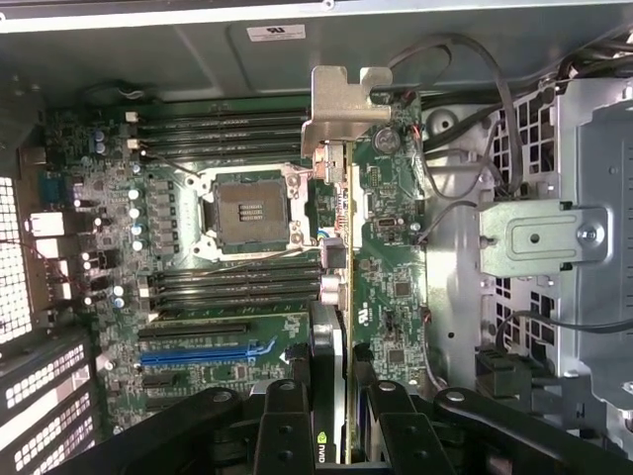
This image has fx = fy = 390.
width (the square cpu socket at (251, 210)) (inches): 2.3
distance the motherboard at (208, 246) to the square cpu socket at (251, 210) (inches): 1.8
